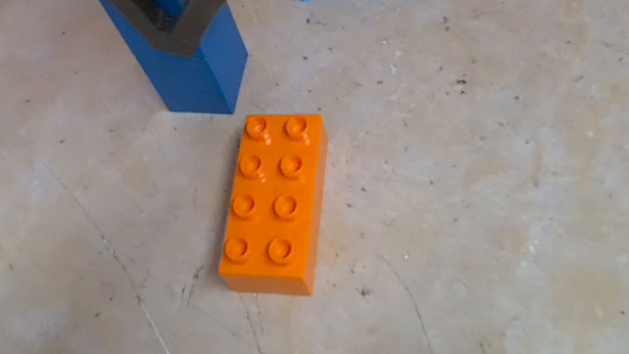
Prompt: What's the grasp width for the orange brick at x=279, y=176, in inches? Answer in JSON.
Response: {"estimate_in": 1.3}

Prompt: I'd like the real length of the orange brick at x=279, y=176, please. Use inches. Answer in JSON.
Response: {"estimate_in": 2.6}

